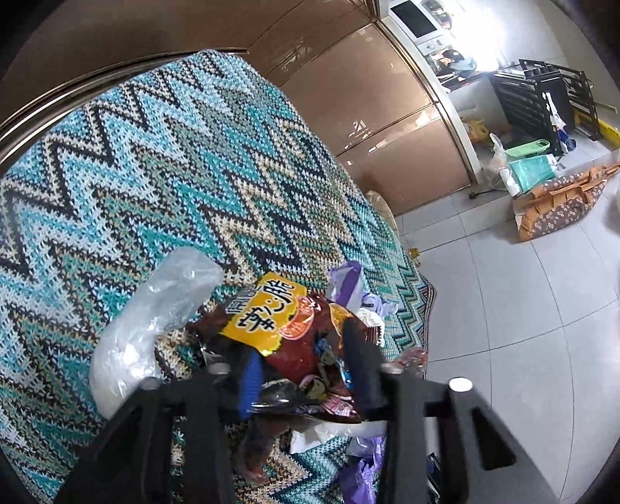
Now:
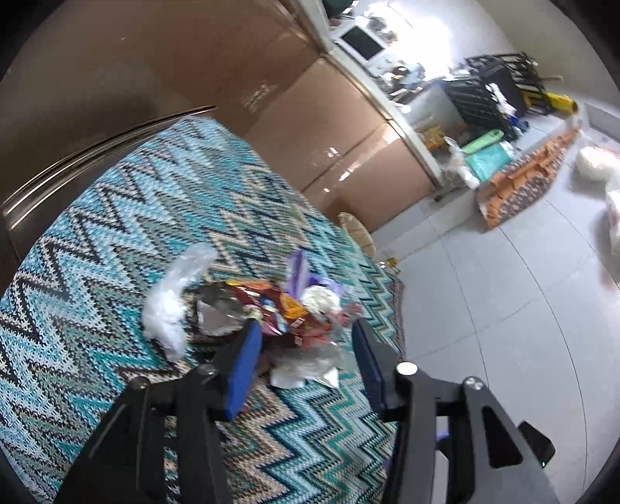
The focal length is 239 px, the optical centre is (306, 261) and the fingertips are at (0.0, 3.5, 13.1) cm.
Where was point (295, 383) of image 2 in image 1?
[316, 442]
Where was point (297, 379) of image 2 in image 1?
[318, 439]
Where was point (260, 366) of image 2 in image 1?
[279, 430]
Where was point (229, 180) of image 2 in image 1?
[254, 136]
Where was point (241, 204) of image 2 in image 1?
[268, 173]
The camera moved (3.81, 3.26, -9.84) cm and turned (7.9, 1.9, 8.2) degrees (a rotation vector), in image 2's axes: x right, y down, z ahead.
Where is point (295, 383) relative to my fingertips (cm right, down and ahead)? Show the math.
In image 1: (316, 442)
Lens distortion: too large to triangulate
Depth by eye ≈ 22.8 cm
Right of the camera ≈ -1.1 cm
Down from the camera ≈ 12.9 cm
Offset = (right, down, depth) - fingertips = (-1.1, 12.9, 22.8) - (0.0, 3.5, 13.1) = (-1.1, 9.4, 9.7) cm
Between the fingers? no
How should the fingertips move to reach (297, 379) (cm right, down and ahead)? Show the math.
In image 1: (318, 439)
Lens distortion: too large to triangulate
Depth by eye ≈ 22.8 cm
Right of the camera ≈ -1.0 cm
Down from the camera ≈ 12.4 cm
Offset = (right, down, depth) - fingertips = (-1.0, 12.4, 22.8) - (0.0, 3.5, 13.1) = (-1.0, 8.9, 9.7) cm
Between the fingers? no
